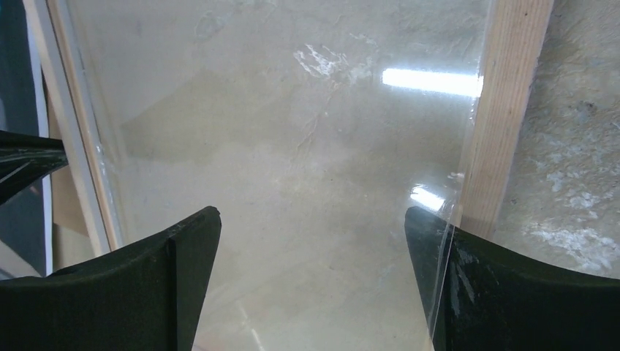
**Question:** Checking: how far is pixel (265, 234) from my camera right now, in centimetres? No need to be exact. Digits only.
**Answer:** 23

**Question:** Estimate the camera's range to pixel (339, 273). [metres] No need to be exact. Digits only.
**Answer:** 0.21

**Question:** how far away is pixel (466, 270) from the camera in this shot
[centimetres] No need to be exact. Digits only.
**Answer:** 9

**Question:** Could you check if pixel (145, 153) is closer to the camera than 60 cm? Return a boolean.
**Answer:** True

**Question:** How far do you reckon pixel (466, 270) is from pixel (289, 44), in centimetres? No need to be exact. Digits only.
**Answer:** 15

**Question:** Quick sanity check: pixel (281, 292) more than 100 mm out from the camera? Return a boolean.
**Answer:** True

